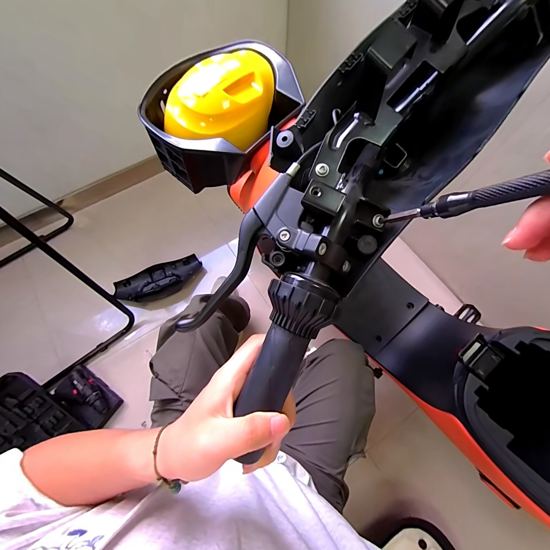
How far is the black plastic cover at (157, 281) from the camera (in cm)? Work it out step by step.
Edges: (115, 297), (202, 265)
True span ~ 39.5 cm
Apparent span = sqrt((202 - 115)**2 + (297 - 265)**2) = 93 px
Focal length ~ 280 px
Depth = focal length * true span / apparent span = 280 * 39.5 / 93 = 118.9 cm
